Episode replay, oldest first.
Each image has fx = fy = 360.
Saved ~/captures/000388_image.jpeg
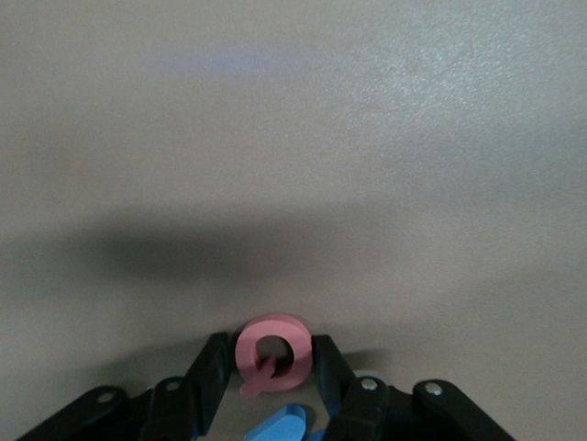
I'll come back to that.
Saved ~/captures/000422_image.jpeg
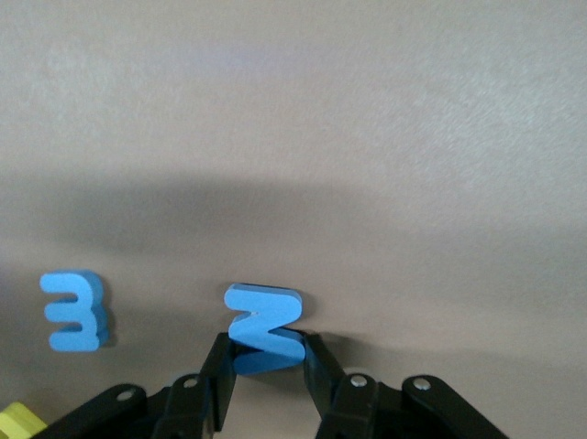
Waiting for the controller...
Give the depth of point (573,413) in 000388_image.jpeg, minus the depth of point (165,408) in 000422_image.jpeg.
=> 4.9 cm
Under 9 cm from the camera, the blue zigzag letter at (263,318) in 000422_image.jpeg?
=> No
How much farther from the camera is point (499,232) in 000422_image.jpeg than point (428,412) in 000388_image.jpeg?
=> 4.4 cm
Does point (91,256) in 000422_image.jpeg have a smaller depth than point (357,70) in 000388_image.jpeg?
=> No
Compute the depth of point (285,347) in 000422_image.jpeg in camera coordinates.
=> Around 14.4 cm
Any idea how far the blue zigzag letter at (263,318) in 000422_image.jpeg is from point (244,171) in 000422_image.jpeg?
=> Around 6.1 cm
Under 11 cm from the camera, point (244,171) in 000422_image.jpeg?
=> No
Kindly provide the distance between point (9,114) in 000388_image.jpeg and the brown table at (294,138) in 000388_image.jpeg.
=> Around 11.9 cm
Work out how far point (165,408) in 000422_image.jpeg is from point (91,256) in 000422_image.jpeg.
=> Around 8.9 cm
